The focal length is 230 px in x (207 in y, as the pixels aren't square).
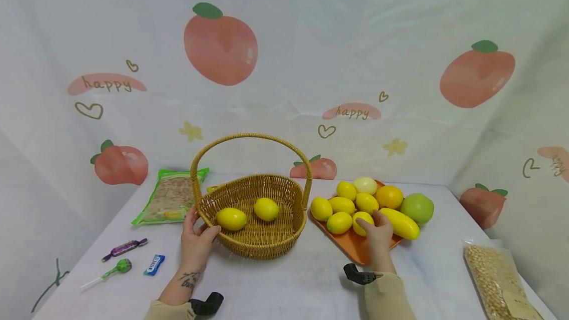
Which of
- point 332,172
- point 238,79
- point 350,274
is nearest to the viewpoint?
point 350,274

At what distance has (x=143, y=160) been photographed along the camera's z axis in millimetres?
730

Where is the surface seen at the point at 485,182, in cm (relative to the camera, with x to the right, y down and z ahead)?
(61.2, 7.6, 66.8)

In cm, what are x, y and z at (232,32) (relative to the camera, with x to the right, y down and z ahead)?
(-10.5, -28.8, 49.0)

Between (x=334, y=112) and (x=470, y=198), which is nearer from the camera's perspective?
(x=334, y=112)

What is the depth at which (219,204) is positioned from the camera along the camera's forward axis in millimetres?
628

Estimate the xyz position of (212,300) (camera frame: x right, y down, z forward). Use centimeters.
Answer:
(-13.0, 28.3, 42.8)

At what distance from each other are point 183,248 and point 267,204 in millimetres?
213

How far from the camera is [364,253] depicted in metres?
0.555

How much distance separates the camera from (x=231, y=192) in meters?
0.644

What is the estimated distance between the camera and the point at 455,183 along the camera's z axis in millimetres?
737

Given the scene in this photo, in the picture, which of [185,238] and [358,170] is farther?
[358,170]

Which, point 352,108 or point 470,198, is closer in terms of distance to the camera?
point 352,108

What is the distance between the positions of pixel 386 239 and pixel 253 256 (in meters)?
0.295

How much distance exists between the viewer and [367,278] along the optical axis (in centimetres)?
44.7

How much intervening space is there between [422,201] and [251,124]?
0.525m

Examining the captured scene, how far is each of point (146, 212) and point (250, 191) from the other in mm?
259

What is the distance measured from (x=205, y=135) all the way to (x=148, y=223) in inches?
11.08

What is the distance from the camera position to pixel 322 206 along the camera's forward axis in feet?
2.015

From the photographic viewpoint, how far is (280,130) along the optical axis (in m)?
0.631

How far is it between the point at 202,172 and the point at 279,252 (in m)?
0.379

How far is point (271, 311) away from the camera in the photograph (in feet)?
1.445

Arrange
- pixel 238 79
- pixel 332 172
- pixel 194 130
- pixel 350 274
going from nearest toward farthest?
pixel 350 274 < pixel 238 79 < pixel 194 130 < pixel 332 172
